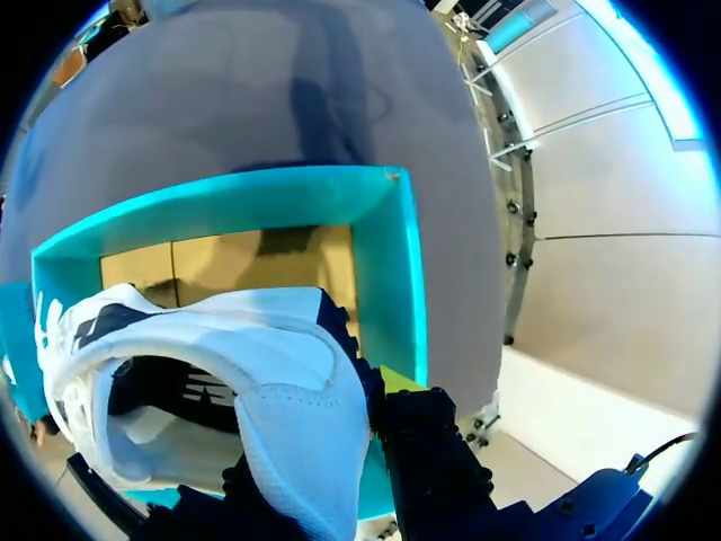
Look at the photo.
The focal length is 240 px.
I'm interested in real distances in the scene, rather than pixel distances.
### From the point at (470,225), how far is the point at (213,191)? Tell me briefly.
About 30.9 cm.

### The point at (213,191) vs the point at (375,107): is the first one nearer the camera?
yes

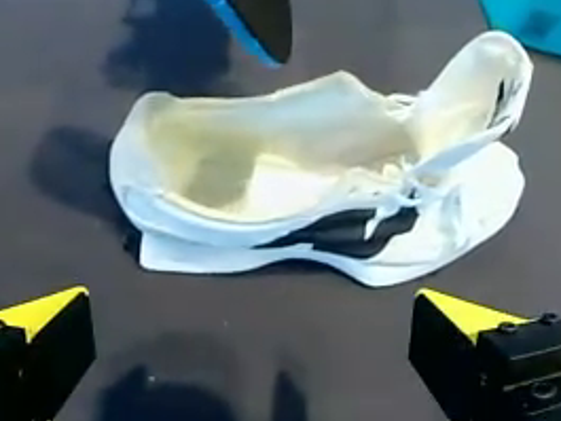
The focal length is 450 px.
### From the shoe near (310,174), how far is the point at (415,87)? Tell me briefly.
About 16.3 cm.

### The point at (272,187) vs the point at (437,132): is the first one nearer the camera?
no

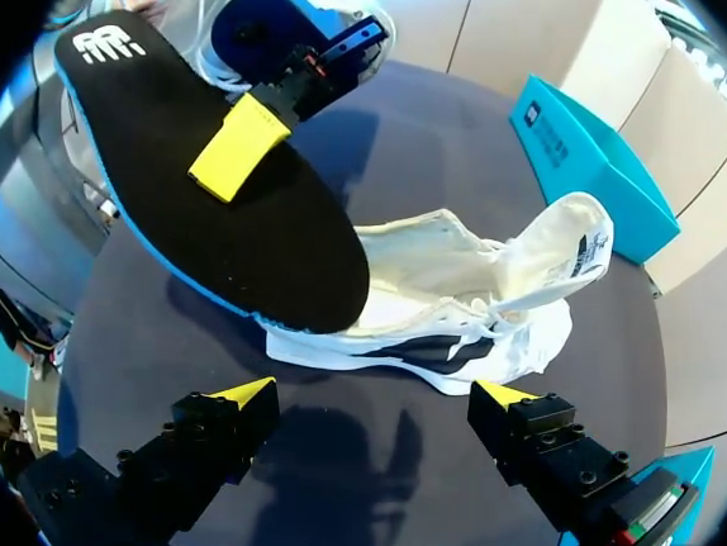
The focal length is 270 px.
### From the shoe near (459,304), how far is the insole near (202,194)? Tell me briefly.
About 12.4 cm.

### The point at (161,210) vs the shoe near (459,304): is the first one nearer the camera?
yes

